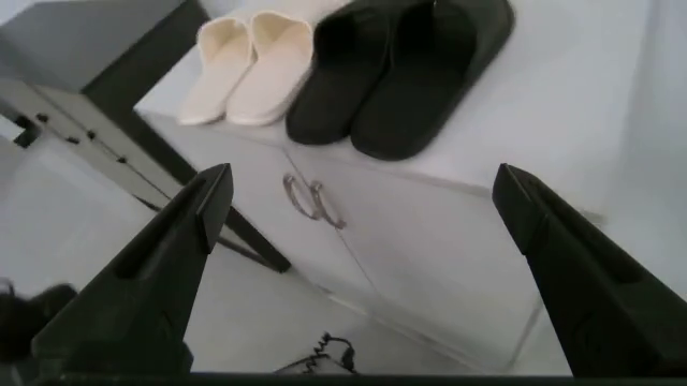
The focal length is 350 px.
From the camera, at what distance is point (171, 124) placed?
0.507 metres

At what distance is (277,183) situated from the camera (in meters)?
0.466

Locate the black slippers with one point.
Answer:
(403, 65)
